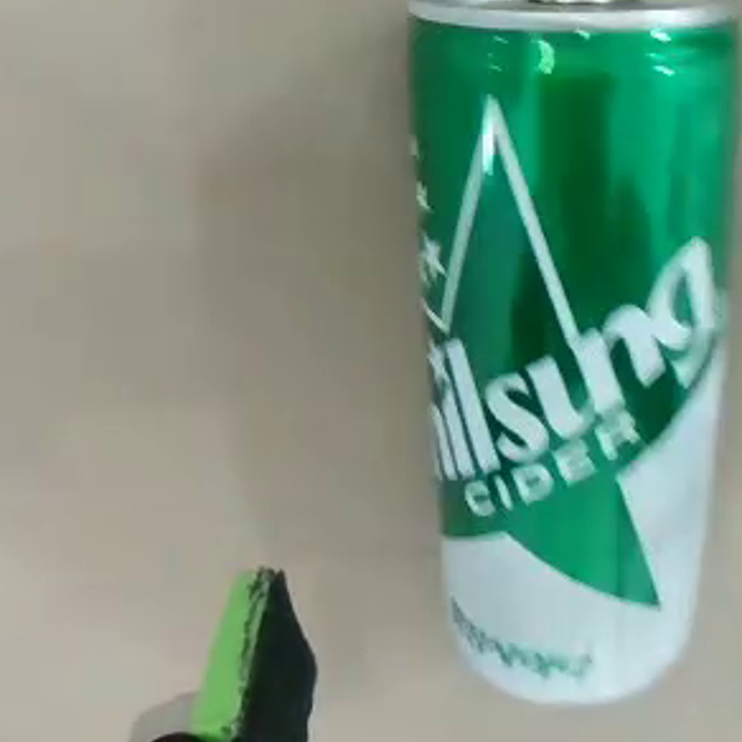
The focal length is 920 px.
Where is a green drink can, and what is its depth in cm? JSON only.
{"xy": [575, 92], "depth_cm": 11.7}
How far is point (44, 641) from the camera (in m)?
0.224
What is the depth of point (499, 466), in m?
0.143
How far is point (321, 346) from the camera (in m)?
0.189
